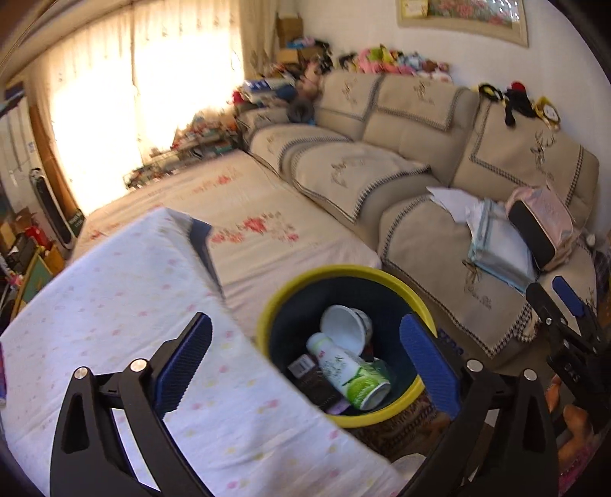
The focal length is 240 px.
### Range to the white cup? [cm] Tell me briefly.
Maybe 34.2 centimetres.

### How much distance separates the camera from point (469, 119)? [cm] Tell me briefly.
Looks like 85.8 centimetres.

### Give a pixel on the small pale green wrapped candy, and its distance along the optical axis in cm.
I can't answer that: there isn't a small pale green wrapped candy in the photo.

